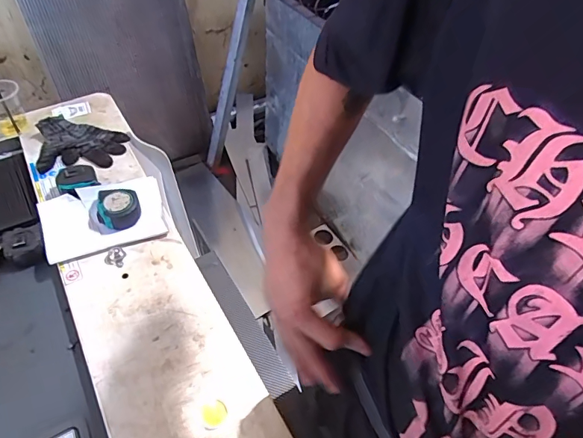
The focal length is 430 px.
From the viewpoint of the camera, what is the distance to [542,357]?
27.2cm

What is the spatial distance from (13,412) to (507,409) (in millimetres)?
613

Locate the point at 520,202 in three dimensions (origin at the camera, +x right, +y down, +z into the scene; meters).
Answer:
(0.124, -0.009, 0.244)

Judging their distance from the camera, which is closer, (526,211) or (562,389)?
(526,211)

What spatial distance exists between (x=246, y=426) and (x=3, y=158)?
0.83 m

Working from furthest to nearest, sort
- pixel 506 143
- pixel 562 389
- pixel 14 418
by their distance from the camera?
pixel 14 418 > pixel 562 389 > pixel 506 143

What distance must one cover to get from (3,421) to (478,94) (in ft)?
2.24

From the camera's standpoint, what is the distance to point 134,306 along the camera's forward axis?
2.163 ft

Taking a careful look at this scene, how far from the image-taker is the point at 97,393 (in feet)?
1.87

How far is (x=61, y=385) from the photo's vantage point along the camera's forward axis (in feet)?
1.96

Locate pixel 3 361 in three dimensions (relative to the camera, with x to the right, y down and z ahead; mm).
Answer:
(-437, 216, 613)

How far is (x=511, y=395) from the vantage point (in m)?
0.29

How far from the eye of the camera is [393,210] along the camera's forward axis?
1.74 meters

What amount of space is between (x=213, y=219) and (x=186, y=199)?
19.0cm

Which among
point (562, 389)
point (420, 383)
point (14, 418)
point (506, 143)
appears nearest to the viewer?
point (506, 143)

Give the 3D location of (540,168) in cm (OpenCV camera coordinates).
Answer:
(12.8, -2.6, 23.1)

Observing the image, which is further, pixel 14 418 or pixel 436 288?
pixel 14 418

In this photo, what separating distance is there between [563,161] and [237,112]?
2222 mm

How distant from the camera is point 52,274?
2.368ft

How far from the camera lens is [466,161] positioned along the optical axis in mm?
276

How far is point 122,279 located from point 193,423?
0.27 m

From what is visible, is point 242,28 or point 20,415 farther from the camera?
point 242,28

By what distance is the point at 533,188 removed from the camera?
236 mm
